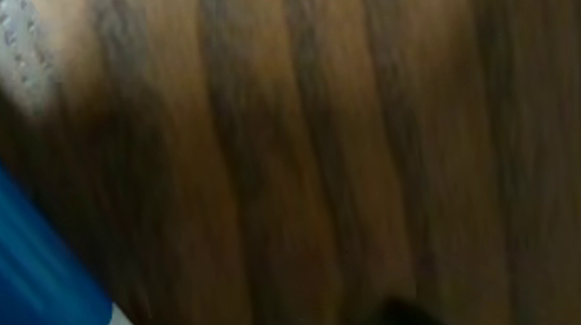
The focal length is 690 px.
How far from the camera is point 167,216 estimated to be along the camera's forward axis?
0.092 meters

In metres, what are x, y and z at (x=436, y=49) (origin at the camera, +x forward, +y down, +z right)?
(0.088, -0.014, 0.017)

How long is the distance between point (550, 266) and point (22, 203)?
7.2 centimetres

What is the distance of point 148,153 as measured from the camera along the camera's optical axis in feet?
0.288

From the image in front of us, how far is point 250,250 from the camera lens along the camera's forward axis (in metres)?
0.096

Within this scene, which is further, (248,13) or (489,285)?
(489,285)

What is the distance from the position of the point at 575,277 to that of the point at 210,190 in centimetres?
5.2

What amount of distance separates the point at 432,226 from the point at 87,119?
48mm

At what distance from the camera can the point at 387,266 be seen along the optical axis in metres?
0.101

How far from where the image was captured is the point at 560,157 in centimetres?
9.7

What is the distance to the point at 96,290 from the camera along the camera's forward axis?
0.087 metres

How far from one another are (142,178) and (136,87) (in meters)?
0.013

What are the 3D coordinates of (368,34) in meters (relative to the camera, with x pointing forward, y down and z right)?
(0.086, -0.016, 0.009)

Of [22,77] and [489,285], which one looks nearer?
[22,77]

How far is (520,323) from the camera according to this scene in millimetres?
108

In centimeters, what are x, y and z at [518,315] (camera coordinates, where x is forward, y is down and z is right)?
(10.7, 2.1, 3.1)

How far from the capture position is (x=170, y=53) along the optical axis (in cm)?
8.3

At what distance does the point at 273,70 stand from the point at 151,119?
0.65 inches

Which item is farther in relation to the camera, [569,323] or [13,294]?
[569,323]

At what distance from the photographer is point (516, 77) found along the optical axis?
9.1 cm
